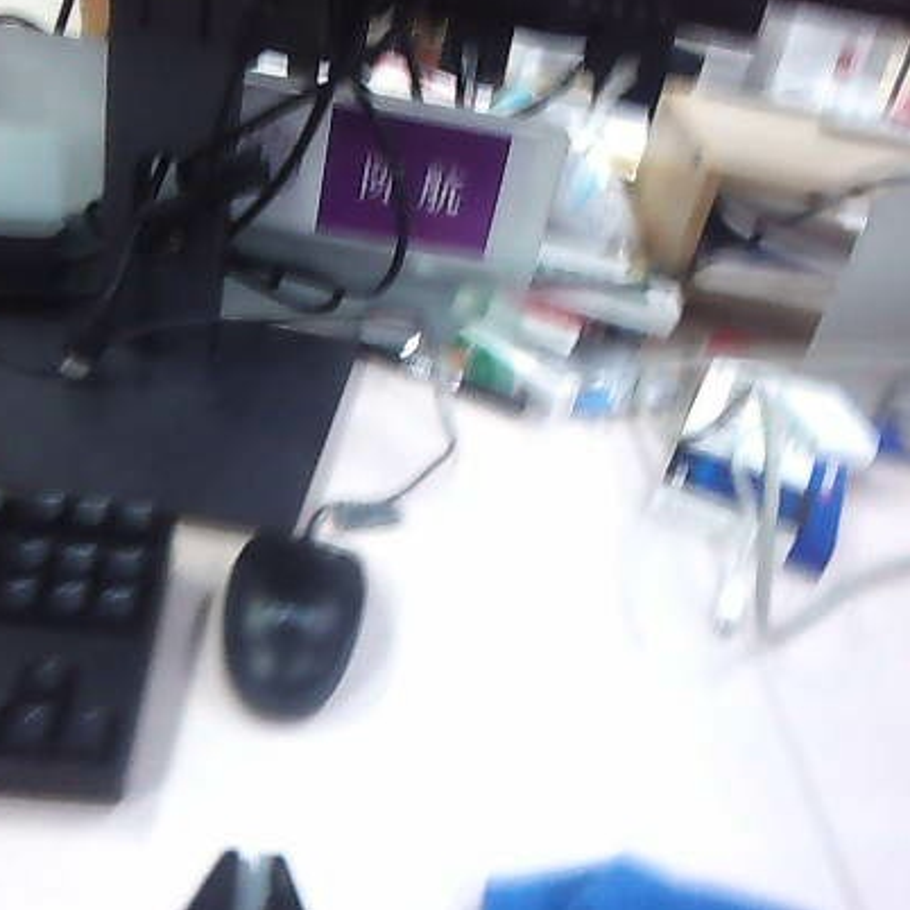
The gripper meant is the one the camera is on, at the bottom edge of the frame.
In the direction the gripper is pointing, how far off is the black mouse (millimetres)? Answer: 293 mm
